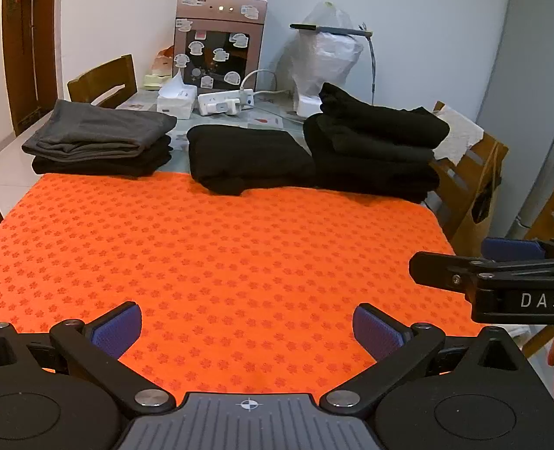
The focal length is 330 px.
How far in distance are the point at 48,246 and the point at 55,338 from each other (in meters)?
0.412

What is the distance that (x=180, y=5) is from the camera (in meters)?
0.786

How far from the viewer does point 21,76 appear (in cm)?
228.4

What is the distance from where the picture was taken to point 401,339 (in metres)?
0.095

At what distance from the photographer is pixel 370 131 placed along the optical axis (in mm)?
573

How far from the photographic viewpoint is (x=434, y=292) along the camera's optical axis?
0.461 meters

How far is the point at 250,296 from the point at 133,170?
0.326m

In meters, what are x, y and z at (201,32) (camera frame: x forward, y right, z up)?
(0.849, -0.218, 0.586)

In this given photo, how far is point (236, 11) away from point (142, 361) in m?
0.940

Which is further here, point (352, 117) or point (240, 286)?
point (352, 117)

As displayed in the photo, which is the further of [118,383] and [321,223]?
[321,223]

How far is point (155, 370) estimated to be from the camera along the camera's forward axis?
0.966ft

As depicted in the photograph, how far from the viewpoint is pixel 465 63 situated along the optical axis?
114.6 cm

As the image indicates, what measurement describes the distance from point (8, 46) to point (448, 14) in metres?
3.380

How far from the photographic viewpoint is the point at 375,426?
0.052 meters

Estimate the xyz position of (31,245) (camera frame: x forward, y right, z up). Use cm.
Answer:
(37.9, -35.7, -3.0)

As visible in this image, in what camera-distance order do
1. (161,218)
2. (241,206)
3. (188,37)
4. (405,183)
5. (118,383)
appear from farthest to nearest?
(188,37)
(405,183)
(241,206)
(161,218)
(118,383)

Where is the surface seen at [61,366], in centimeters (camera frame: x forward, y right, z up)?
(7.5, -6.3, -4.3)

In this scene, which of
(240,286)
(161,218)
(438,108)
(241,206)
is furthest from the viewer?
(438,108)

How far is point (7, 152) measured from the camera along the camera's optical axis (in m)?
2.012

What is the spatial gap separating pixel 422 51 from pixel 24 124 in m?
3.327

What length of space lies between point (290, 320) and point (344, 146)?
13.81 inches

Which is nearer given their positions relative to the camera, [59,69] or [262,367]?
[262,367]
